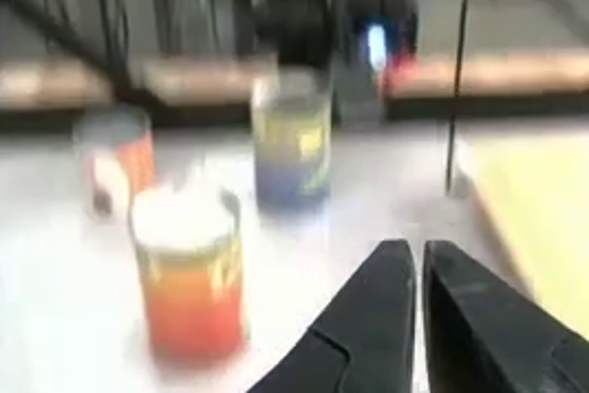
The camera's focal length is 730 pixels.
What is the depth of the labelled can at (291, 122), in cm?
58.6
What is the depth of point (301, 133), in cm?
57.0
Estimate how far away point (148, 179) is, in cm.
60.6
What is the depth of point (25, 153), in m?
0.64
